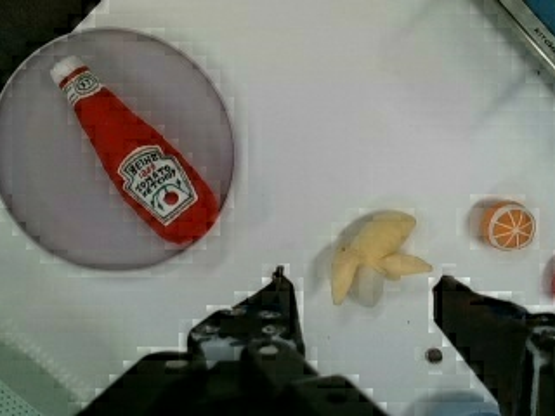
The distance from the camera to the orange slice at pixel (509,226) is 55.0 cm.
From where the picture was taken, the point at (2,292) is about 54.8 cm away.
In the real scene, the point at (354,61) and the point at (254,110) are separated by 11.7 cm, point to point.
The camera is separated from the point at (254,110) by 54.9 cm.
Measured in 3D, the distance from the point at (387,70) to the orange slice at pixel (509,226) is 20.2 cm.
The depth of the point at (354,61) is 56.0 cm.
